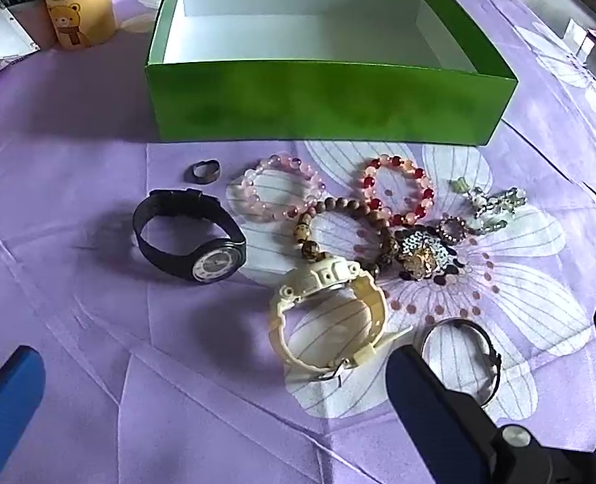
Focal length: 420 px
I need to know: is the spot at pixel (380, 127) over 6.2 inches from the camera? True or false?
True.
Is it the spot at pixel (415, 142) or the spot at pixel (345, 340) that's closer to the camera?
The spot at pixel (345, 340).
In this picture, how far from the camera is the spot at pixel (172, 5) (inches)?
12.8 inches.
